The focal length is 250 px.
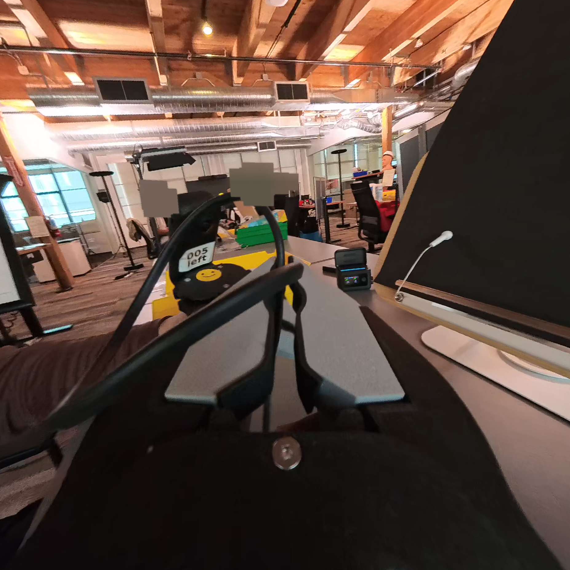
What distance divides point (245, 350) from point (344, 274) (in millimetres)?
510

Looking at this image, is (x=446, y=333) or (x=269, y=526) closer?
(x=269, y=526)

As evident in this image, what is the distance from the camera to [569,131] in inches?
8.89

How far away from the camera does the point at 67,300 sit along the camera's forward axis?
364.7cm

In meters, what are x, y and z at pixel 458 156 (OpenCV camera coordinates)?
(0.217, -0.161, 0.308)

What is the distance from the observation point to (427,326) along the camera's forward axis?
402mm

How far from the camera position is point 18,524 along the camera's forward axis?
0.363 meters

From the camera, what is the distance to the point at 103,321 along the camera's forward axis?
8.865ft

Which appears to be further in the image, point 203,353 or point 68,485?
point 203,353

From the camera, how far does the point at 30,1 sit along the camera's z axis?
250.0 centimetres

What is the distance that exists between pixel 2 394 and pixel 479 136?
2.072 ft

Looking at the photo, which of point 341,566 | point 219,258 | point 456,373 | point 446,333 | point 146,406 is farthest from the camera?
point 219,258

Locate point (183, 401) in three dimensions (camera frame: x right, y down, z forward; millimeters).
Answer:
(-26, 30, 63)

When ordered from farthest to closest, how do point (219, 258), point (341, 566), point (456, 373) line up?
point (219, 258) → point (456, 373) → point (341, 566)

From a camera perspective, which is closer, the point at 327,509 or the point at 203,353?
the point at 327,509

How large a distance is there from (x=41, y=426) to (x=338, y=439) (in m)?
0.380

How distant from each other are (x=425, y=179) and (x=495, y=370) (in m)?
0.256

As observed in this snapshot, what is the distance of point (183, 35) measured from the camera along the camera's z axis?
3.593 m

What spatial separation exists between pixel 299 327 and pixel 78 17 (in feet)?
16.818

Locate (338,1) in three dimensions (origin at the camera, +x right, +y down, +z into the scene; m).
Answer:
(0.734, -3.966, 3.410)

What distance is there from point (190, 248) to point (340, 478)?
0.230 m

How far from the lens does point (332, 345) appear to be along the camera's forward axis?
0.079 metres

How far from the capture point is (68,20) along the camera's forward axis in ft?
9.946
